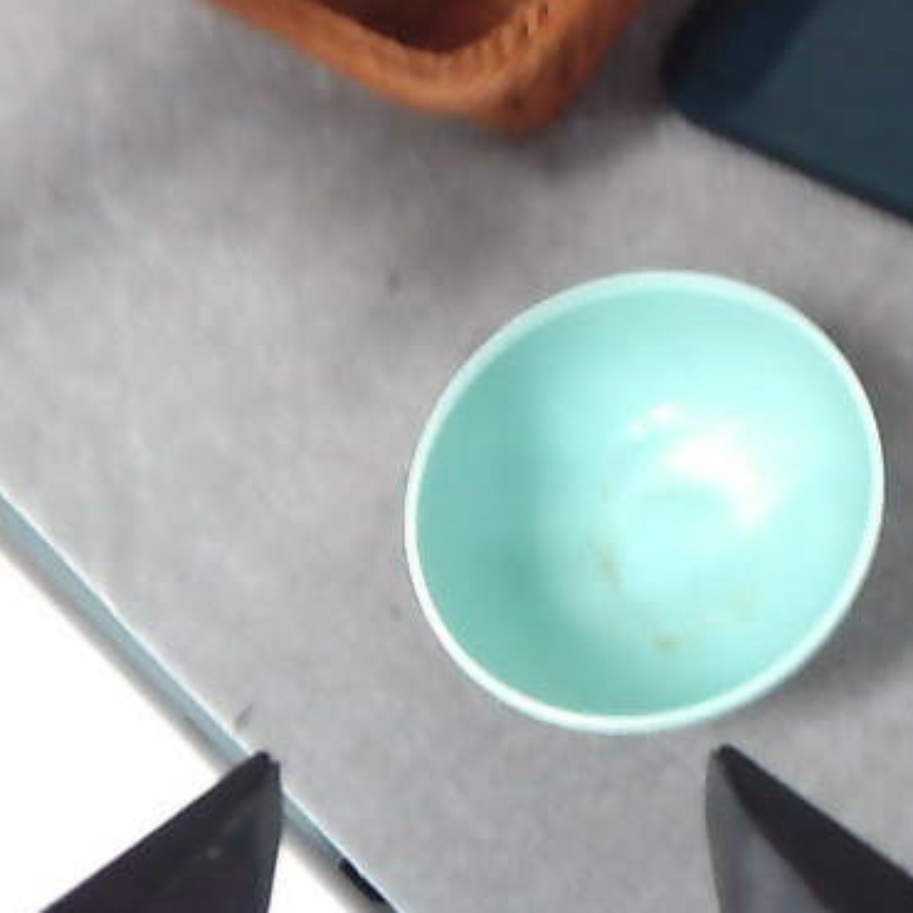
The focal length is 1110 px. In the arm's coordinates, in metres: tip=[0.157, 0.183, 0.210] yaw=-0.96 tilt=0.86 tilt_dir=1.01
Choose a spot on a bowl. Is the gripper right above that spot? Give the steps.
Bowl: pixel (647, 475)
Where the gripper would land: (791, 907)
Offset right in the image ≈ -0.029 m
Offset up in the image ≈ 0.123 m
Image right, in the arm's axes = (cos(yaw), sin(yaw)) = (cos(-0.96), sin(-0.96)) = (0.574, -0.819)
Image up, in the arm's axes = (-sin(yaw), cos(yaw)) = (0.819, 0.574)
Move = offset right · image right + offset up · image up = -0.029 · (0.574, -0.819) + 0.123 · (0.819, 0.574) = (0.084, 0.094) m
Target = tip + move = (0.157, 0.183) + (0.084, 0.094) = (0.241, 0.277) m
Distance to move = √(0.084² + 0.094²) = 0.126 m
Lined up (within 0.02 m)? 0.126 ≥ 0.02, so no
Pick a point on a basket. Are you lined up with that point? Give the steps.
Basket: pixel (499, 53)
Where the gripper would land: (791, 907)
Offset right in the image ≈ -0.049 m
Offset up in the image ≈ 0.233 m
Image right, in the arm's axes = (cos(yaw), sin(yaw)) = (cos(-0.96), sin(-0.96)) = (0.574, -0.819)
Image up, in the arm's axes = (-sin(yaw), cos(yaw)) = (0.819, 0.574)
Move = offset right · image right + offset up · image up = -0.049 · (0.574, -0.819) + 0.233 · (0.819, 0.574) = (0.163, 0.174) m
Target = tip + move = (0.157, 0.183) + (0.163, 0.174) = (0.320, 0.357) m
Distance to move = √(0.163² + 0.174²) = 0.238 m
Lined up (within 0.02 m)? 0.238 ≥ 0.02, so no
